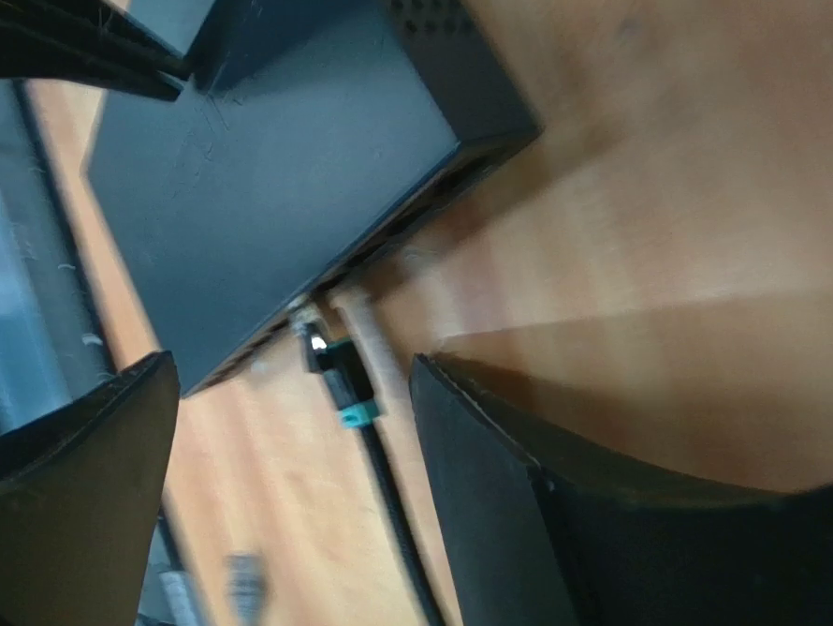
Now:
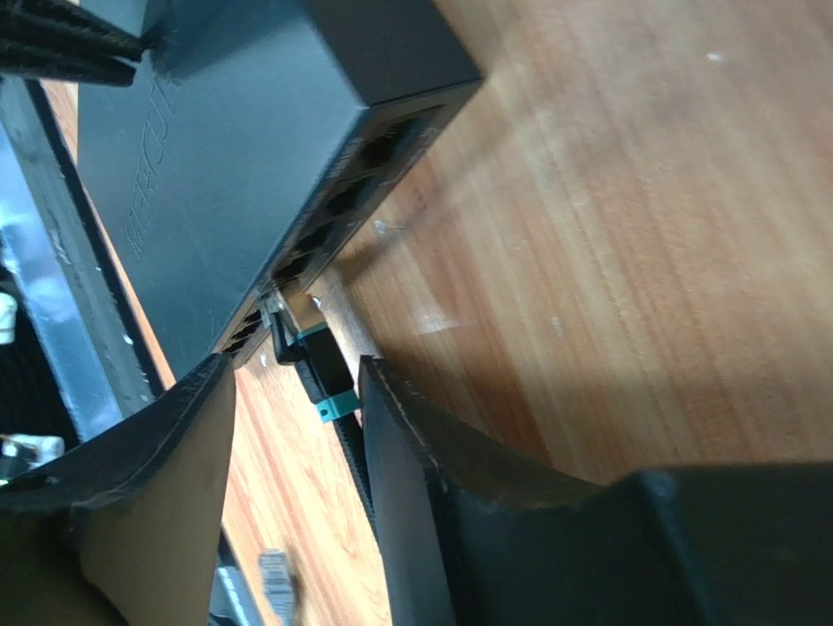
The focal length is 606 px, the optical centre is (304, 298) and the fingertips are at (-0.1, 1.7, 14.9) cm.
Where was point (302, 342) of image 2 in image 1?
[332, 351]
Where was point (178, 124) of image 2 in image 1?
[231, 140]
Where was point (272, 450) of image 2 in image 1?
[255, 454]
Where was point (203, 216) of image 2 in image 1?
[244, 226]
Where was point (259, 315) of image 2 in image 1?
[286, 325]
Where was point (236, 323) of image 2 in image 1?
[261, 331]
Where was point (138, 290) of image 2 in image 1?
[143, 293]
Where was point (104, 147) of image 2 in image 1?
[127, 150]
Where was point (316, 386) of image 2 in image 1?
[347, 393]
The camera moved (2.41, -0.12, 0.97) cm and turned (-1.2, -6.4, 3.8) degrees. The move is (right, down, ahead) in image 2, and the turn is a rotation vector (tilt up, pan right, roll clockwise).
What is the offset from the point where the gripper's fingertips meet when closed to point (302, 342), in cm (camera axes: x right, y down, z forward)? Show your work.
In image 1: (332, 351)
Lens distortion: small
Without the rotation = (332, 351) rotated by (1.2, 6.4, -3.8) degrees = (403, 335)
Disparity in x = 403 − 302 = 101 px
Pixels from centre = 403 − 304 = 99 px
Depth = (focal length × move right − pixels from centre × move ahead) / disparity = (606 × 2.41 − 99 × 0.97) / 101 = (1460.46 − 96.03) / 101 = 1364.43 / 101 = 13.5 cm
Right of the camera = (x − centre x) × depth / focal length = (302 − 304) × 13.5 / 606 = 0.0 cm
Down from the camera = (y − centre y) × depth / focal length = (342 − 298) × 13.5 / 606 = 1.0 cm
From the fingertips = (right, down, depth) − fingertips = (0.0, 1.0, 13.5) − (-0.1, 1.7, 14.9) = (0.1, -0.7, -1.4) cm
If I closed now, would that point be between the fingertips? maybe
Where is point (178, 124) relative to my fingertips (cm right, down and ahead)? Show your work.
In image 1: (231, 140)
Lens distortion: small
Without the rotation = (231, 140) rotated by (1.2, 6.4, -3.8) degrees = (288, 131)
Disparity in x = 288 − 178 = 110 px
Pixels from centre = 288 − 304 = -16 px
Depth = (focal length × move right − pixels from centre × move ahead) / disparity = (606 × 2.41 − (-16) × 0.97) / 110 = (1460.46 − (-15.52)) / 110 = 1475.98 / 110 = 13.4 cm
Right of the camera = (x − centre x) × depth / focal length = (178 − 304) × 13.4 / 606 = -2.8 cm
Down from the camera = (y − centre y) × depth / focal length = (124 − 298) × 13.4 / 606 = -3.8 cm
From the fingertips = (right, down, depth) − fingertips = (-2.8, -3.8, 13.4) − (-0.1, 1.7, 14.9) = (-2.7, -5.5, -1.5) cm
If I closed now, would that point be between the fingertips? no
